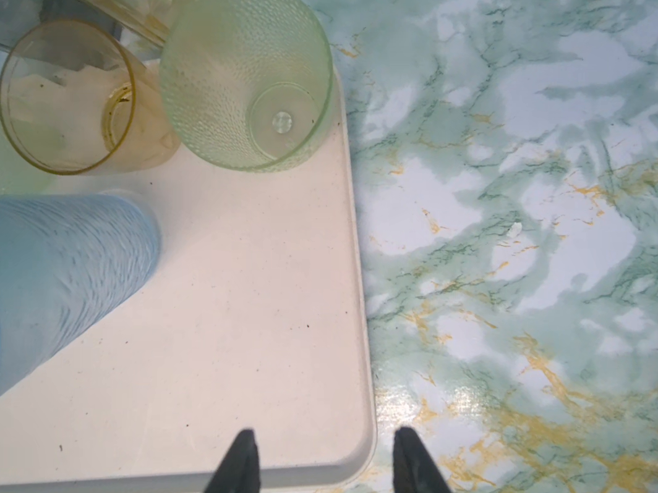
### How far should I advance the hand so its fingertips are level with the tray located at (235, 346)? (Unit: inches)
6.0 in

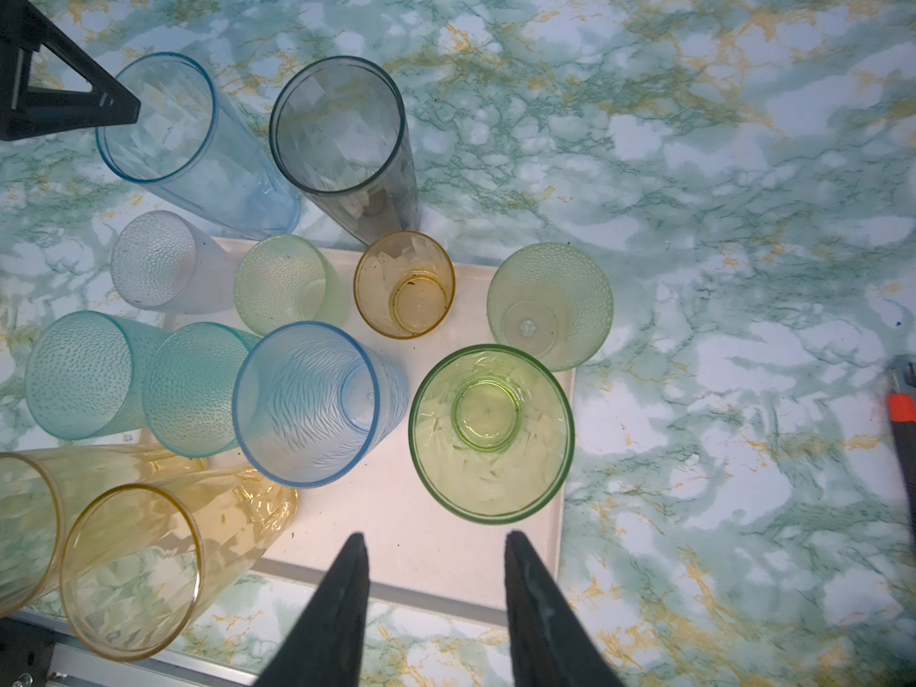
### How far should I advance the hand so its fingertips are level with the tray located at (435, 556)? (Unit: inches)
5.8 in

